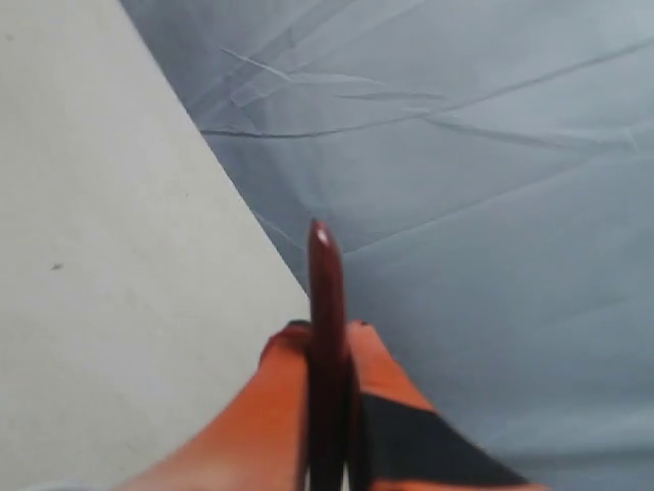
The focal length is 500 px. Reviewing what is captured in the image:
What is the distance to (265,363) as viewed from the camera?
0.094 m

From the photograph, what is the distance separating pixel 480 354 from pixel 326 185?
36.7 cm

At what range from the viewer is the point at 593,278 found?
689 mm

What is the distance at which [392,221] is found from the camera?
651 millimetres

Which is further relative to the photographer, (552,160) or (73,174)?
(552,160)

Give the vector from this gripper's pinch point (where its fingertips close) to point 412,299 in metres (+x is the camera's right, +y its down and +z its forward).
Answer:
(0.121, 0.076, 0.595)

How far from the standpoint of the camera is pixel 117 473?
0.246 m

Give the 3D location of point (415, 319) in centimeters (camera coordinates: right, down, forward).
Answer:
(13.1, 14.1, 73.4)

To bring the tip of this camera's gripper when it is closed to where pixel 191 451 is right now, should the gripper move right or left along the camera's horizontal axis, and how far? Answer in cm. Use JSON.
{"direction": "left", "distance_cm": 1.9}

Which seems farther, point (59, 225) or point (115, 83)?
point (115, 83)

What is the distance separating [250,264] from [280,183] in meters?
0.184

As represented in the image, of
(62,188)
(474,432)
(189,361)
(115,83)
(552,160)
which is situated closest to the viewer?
(62,188)

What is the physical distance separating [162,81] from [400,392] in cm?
39.9

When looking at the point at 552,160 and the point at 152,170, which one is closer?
the point at 152,170

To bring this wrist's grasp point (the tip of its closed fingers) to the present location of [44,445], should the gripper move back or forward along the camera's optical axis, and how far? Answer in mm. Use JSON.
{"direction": "forward", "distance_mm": 97}

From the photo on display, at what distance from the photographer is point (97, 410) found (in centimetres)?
24.8

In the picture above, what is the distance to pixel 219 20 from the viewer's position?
53.0 cm

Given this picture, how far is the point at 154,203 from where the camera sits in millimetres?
354

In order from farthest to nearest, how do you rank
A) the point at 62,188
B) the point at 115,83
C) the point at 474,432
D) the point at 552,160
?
1. the point at 474,432
2. the point at 552,160
3. the point at 115,83
4. the point at 62,188

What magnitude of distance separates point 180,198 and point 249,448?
1.114ft

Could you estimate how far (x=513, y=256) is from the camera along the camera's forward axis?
2.215 ft

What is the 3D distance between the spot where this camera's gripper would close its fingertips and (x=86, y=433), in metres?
0.177

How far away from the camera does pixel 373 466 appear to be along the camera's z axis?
0.210 ft

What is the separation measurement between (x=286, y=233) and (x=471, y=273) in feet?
0.849

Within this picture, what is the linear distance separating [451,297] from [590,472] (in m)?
0.494

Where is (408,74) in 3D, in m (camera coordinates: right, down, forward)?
(0.091, -0.164, 0.558)

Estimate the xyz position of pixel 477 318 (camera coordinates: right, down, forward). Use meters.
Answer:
(0.220, 0.139, 0.731)
